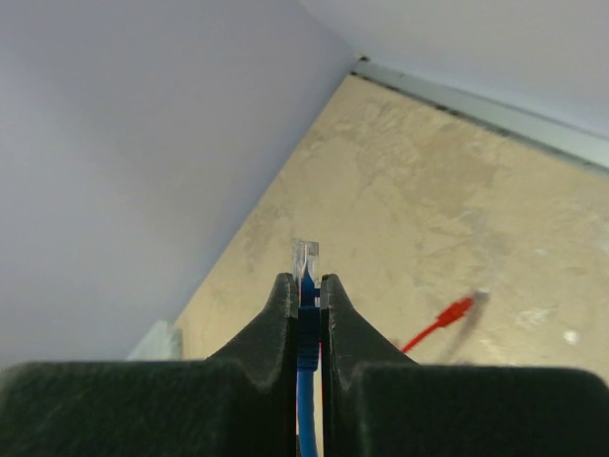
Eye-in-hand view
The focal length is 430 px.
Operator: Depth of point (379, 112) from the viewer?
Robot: 22.8 inches
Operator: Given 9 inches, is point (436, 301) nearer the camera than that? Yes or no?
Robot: no
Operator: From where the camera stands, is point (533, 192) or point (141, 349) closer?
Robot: point (533, 192)
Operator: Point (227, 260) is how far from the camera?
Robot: 29.3 inches
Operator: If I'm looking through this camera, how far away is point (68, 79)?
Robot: 24.0 inches
